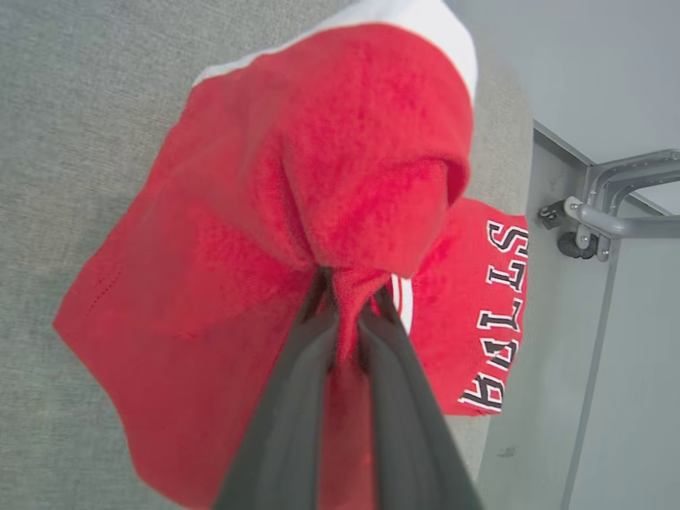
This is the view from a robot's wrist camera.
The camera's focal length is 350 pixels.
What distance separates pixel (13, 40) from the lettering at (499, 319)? Somewhere around 31.9 cm.
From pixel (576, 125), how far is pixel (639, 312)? Straight line: 44.3 cm.
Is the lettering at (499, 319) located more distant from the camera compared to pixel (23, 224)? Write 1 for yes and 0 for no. 1
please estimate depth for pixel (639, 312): Approximately 74.6 cm.
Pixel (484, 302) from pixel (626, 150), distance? The distance is about 74.7 cm.
